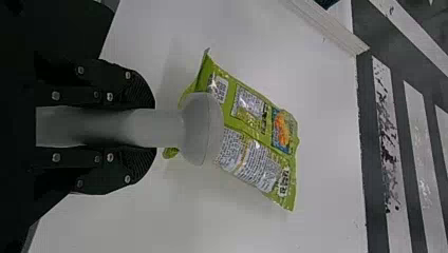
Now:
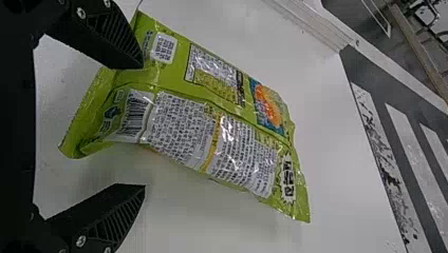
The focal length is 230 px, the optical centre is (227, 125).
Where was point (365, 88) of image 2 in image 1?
[386, 63]
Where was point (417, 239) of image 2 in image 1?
[398, 210]
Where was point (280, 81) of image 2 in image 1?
[295, 94]
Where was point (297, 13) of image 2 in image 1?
[322, 22]
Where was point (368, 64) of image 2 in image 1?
[396, 37]
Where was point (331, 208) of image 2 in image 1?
[315, 195]
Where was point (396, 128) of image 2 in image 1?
[408, 107]
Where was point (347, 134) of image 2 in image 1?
[342, 138]
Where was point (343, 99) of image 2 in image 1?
[347, 106]
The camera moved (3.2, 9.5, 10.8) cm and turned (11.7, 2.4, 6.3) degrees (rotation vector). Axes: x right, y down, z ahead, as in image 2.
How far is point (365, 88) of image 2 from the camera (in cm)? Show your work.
Match in image 1: (386, 63)
Lens distortion: small
With the camera's turn undone = (386, 63) rotated by (-11.7, -2.4, -6.3) degrees = (362, 97)
Disparity in y = 97 - 88 = 9 px, too small to triangulate
Estimated depth: about 274.5 cm
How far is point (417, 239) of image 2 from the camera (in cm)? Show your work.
Match in image 1: (398, 210)
Lens distortion: small
With the camera's turn undone = (398, 210) rotated by (-11.7, -2.4, -6.3) degrees = (410, 244)
Disparity in x = 410 - 417 = -7 px, too small to triangulate
Estimated depth: about 187.2 cm
